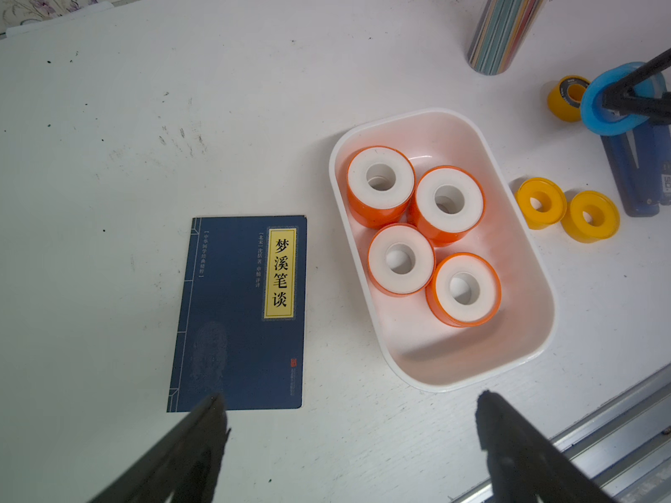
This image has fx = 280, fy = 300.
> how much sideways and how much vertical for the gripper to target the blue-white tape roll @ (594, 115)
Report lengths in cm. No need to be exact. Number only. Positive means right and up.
(23, 7)
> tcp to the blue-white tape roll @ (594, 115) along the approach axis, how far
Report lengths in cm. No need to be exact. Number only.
24
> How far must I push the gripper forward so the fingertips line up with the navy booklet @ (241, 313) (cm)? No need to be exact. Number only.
17
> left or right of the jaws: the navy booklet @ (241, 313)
left
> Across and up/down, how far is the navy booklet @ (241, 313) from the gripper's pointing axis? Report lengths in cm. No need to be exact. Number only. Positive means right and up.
(-12, -10)
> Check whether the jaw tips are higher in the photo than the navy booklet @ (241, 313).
no
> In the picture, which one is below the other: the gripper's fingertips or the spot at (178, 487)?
the spot at (178, 487)
